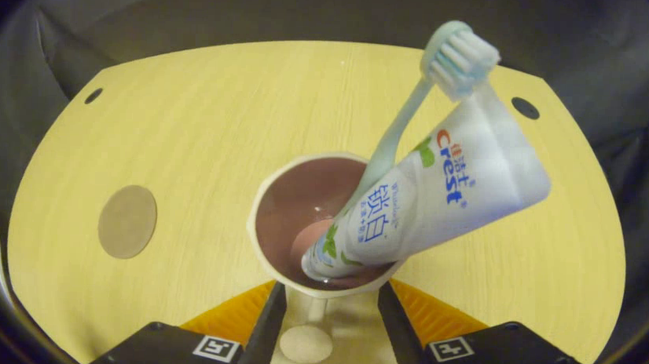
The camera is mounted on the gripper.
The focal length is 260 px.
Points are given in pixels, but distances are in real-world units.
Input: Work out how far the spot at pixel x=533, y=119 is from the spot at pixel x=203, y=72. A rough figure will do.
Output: 55cm
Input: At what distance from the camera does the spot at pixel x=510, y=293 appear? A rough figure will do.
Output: 16cm
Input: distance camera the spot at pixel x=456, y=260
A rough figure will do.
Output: 19cm
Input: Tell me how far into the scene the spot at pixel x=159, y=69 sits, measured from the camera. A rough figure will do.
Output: 39cm
